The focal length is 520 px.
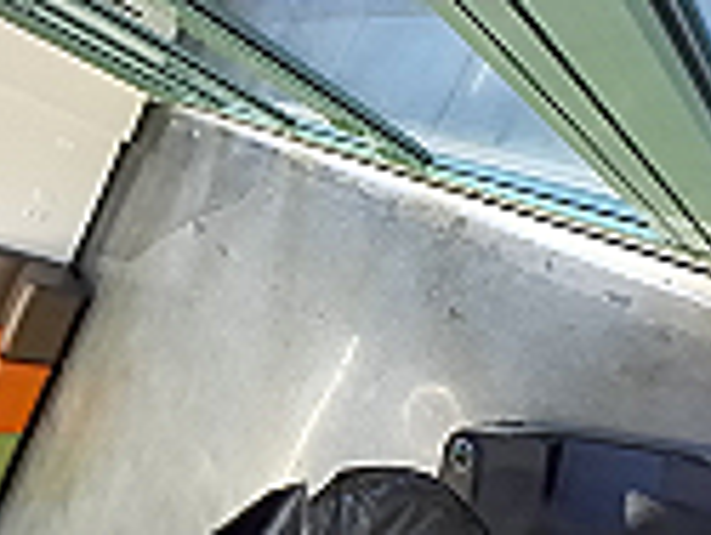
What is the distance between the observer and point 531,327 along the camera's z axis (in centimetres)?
122.8

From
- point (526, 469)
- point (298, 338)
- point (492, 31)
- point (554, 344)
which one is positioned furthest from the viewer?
point (298, 338)

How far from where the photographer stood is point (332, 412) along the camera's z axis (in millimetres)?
1670

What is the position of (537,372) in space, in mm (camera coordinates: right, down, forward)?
(432, 250, 1185)

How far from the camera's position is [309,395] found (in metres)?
1.774

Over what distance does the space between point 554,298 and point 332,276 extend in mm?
869

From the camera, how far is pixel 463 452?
0.993 meters

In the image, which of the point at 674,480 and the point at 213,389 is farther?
the point at 213,389

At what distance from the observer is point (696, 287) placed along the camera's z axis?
0.974 metres

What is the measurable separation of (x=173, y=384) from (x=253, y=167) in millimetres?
1114

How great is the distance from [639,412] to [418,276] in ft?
2.407

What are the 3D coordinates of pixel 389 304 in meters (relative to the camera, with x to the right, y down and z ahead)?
(0.110, 0.117, 1.620)

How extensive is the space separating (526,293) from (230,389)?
136.3 centimetres

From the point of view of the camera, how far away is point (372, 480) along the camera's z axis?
77.8cm

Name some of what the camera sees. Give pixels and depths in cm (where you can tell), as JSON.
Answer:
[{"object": "grey floor", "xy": [236, 287], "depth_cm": 236.1}, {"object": "bright wall", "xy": [8, 145]}]

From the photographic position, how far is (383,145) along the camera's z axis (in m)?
1.498

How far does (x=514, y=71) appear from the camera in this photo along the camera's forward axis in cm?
54.3

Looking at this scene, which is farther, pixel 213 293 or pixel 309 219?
pixel 213 293
